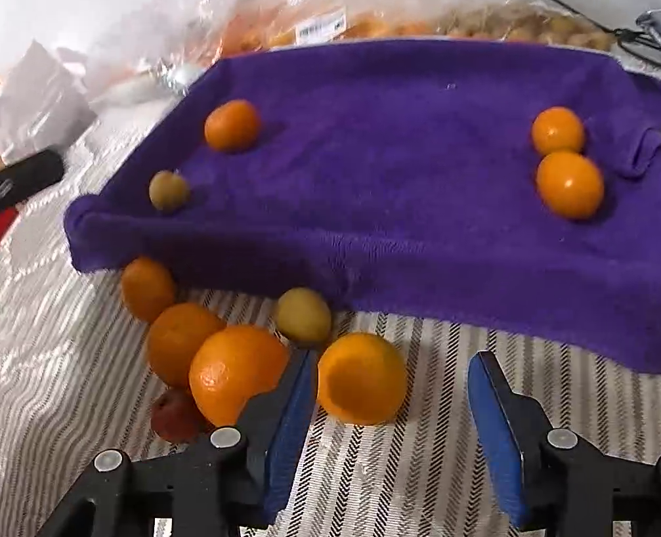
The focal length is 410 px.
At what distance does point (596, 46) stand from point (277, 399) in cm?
37.2

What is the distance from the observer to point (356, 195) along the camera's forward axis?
0.725 feet

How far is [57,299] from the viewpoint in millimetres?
246

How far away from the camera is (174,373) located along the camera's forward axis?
0.522 ft

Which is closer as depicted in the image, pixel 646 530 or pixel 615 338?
pixel 646 530

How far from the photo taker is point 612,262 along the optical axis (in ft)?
0.393

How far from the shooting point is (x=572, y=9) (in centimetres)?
27.1

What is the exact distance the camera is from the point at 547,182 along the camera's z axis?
169 mm

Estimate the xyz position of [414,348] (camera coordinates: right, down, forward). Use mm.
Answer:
(35, 33, 164)

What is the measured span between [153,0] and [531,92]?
1.421 feet

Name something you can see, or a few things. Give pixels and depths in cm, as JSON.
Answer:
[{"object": "orange", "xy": [362, 377], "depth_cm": 13.6}, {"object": "purple towel", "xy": [417, 178], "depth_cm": 21.8}]

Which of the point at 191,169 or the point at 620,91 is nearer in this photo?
the point at 620,91

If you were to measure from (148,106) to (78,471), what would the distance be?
0.385 m

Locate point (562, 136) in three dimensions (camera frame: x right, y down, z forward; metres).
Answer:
(0.123, -0.072, 0.183)

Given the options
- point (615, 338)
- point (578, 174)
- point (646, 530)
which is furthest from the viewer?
point (578, 174)

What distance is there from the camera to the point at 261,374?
0.454ft

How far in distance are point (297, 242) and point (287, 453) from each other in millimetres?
99

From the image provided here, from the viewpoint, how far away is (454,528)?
0.115 metres
